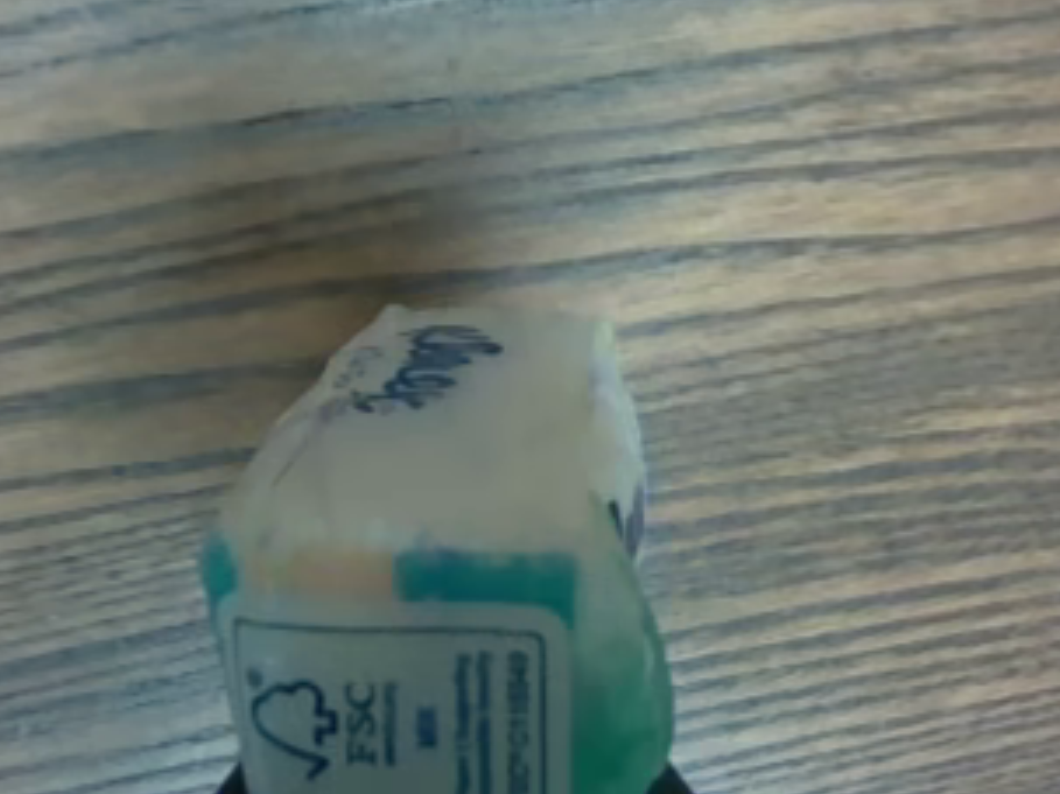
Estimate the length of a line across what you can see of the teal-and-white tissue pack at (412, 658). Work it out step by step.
Actual size ≈ 2.4 cm
Edges: (227, 681), (654, 630)
Size in the image = √((654 − 227)² + (681 − 630)²) = 430 px
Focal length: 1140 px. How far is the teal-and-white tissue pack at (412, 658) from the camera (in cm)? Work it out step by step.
Depth = focal length × actual size ÷ size in the image = 1140 × 2.4 ÷ 430 = 6.4 cm
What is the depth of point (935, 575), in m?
0.166
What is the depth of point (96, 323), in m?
0.143
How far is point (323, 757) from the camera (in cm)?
6.3
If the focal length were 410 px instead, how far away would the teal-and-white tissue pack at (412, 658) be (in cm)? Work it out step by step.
Depth = focal length × actual size ÷ size in the image = 410 × 2.4 ÷ 430 = 2.3 cm
